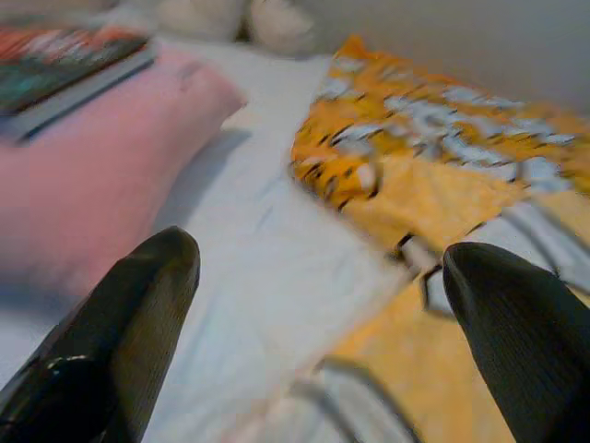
What is the depth value of the surface at [32, 185]?
[A] 238 millimeters
[B] 136 millimeters
[C] 417 millimeters
[D] 78 millimeters
A
What is the depth value of the surface at [583, 145]?
[A] 2815 millimeters
[B] 452 millimeters
[C] 1530 millimeters
[D] 832 millimeters
D
What is the depth value of the surface at [109, 161]?
[A] 276 millimeters
[B] 76 millimeters
[C] 526 millimeters
[D] 145 millimeters
A
What is the depth value of the surface at [426, 135]?
[A] 1075 millimeters
[B] 686 millimeters
B
